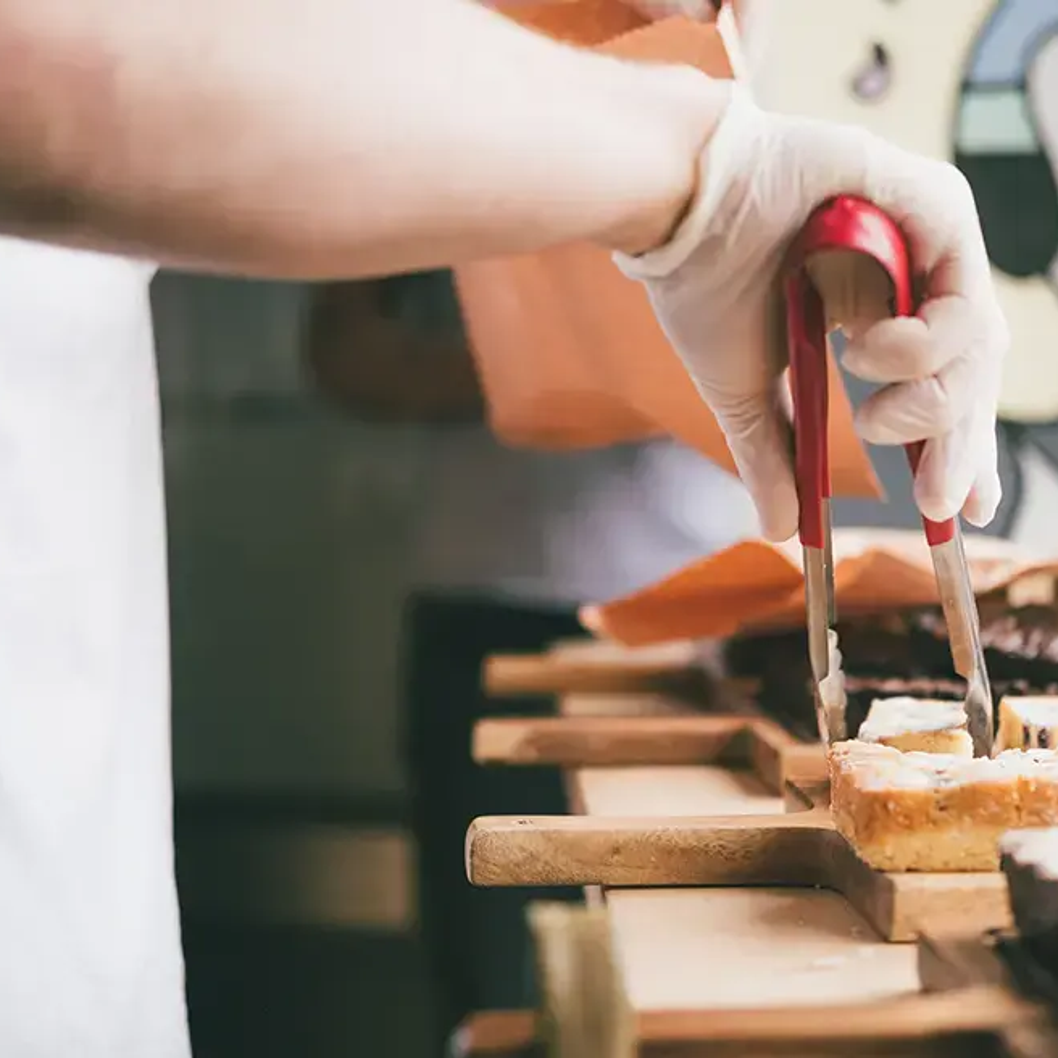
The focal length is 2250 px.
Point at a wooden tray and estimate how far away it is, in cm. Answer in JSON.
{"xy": [733, 863], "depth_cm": 78.0}
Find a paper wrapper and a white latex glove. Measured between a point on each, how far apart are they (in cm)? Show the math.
Paper wrapper: at (857, 574), depth ~ 106.2 cm
White latex glove: at (881, 349), depth ~ 81.5 cm
Difference across the image ~ 8.6 cm
Depth difference = 106.2 - 81.5 = 24.7 cm
Distance = sqrt(difference across the image**2 + depth difference**2) = sqrt(8.6**2 + 24.7**2) = 26.2 cm
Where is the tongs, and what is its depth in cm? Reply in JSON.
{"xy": [813, 466], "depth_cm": 83.9}
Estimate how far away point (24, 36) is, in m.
0.64
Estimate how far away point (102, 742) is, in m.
0.97
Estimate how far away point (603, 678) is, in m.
1.18
